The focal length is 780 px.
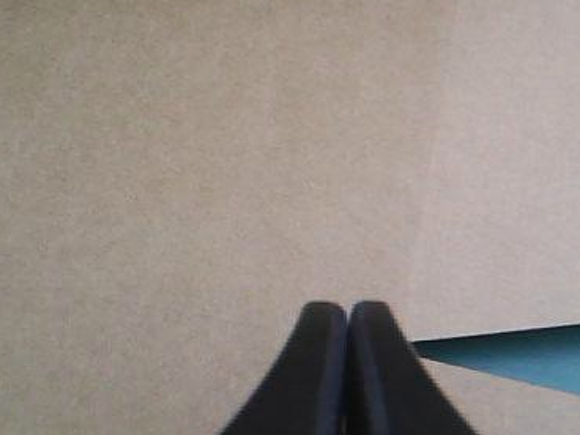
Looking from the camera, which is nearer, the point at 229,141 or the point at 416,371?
the point at 416,371

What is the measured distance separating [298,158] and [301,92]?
0.026m

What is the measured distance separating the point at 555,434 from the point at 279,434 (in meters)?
0.154

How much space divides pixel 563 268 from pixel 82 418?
0.475 feet

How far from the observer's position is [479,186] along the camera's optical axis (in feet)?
0.804

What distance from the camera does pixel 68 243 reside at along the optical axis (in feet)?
0.817

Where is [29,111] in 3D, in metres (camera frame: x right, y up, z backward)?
(-0.089, 0.037, -0.271)

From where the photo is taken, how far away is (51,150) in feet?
0.865

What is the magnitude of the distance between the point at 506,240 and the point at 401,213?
0.109 ft

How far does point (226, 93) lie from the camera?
0.267 m

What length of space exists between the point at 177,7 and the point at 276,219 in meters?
0.094

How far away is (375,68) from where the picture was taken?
0.266m

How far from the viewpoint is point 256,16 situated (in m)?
0.279

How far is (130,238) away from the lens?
248mm

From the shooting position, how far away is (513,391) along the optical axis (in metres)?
0.219

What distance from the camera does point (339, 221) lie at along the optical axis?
0.801 ft

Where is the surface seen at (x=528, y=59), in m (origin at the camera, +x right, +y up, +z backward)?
(0.083, 0.055, -0.262)

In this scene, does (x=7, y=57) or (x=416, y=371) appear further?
(x=7, y=57)

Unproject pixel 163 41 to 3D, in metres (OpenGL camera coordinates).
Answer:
(-0.045, 0.063, -0.278)

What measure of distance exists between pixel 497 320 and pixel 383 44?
104 mm
